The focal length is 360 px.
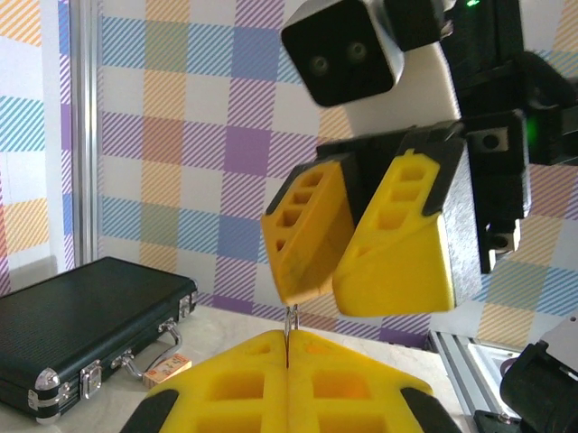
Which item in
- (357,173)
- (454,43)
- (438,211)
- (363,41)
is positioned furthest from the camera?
(454,43)

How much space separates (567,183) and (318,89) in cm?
63.3

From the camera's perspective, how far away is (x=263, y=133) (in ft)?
2.194

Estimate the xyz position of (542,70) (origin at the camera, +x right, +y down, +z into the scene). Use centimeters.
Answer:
(14.7, -8.3, 19.9)

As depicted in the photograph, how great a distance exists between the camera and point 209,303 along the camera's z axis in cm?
76.0

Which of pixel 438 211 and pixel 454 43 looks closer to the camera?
pixel 438 211

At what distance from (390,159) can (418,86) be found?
0.033m

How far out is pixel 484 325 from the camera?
0.663m

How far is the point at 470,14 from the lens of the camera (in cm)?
18.5

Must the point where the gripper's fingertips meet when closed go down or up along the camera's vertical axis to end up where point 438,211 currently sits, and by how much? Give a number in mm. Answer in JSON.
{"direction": "up", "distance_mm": 37}

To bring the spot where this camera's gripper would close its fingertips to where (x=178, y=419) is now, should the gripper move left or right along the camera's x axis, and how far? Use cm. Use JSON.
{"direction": "left", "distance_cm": 1.8}

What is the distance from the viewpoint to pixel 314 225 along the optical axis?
0.442 ft

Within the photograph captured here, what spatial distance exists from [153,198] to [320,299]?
40.2cm

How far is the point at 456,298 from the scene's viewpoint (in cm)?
10.8

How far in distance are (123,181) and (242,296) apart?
0.346m

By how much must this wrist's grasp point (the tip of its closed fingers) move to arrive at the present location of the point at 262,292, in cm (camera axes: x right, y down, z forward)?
(-4.5, 12.0, 64.0)

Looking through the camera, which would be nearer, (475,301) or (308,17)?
(308,17)

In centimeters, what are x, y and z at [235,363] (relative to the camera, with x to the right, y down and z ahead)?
(-1.0, 3.0, 7.3)

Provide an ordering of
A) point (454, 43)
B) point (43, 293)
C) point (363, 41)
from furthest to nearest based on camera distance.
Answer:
point (43, 293)
point (454, 43)
point (363, 41)

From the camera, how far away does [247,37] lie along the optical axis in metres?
0.638

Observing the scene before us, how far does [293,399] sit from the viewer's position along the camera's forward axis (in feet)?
0.200

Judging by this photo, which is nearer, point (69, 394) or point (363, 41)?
point (363, 41)

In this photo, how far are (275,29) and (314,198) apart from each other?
0.588m

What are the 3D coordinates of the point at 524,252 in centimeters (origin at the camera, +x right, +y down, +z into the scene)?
(42.7, 6.1, 62.4)

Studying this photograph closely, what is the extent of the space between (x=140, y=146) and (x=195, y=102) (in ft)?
0.488

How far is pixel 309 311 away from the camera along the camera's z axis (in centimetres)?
72.0

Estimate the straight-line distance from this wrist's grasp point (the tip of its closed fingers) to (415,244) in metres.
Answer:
0.047
